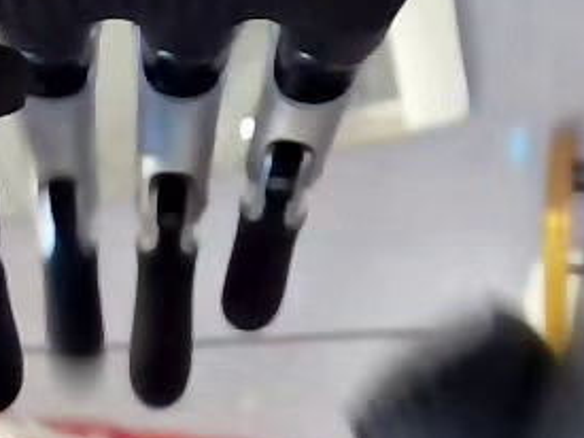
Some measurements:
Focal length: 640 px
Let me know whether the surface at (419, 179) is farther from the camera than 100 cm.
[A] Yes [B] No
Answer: [B]
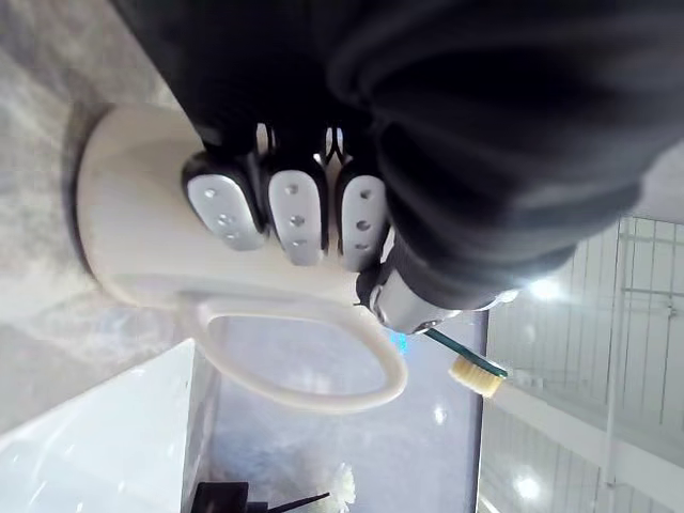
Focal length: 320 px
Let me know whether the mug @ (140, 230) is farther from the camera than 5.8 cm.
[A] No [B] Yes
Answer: [B]
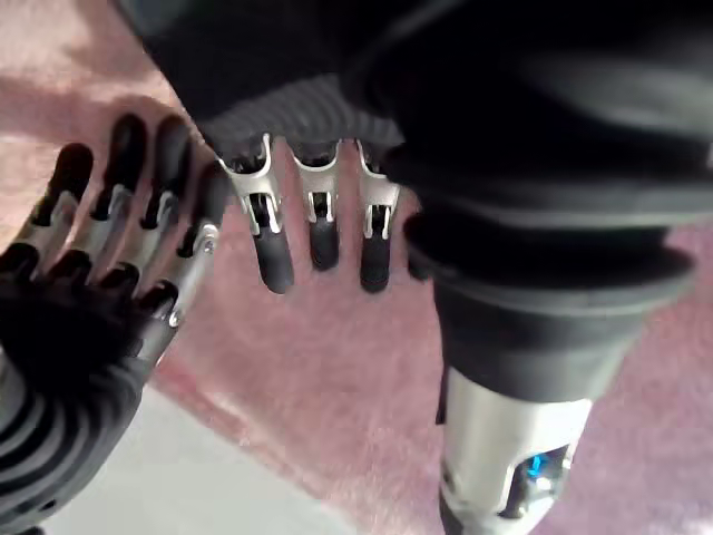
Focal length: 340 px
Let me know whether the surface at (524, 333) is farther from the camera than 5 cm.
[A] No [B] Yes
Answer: [B]
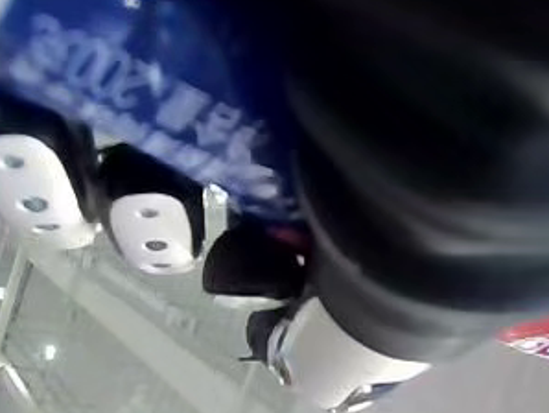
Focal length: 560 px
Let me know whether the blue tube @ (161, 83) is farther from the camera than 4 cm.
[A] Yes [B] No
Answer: [A]
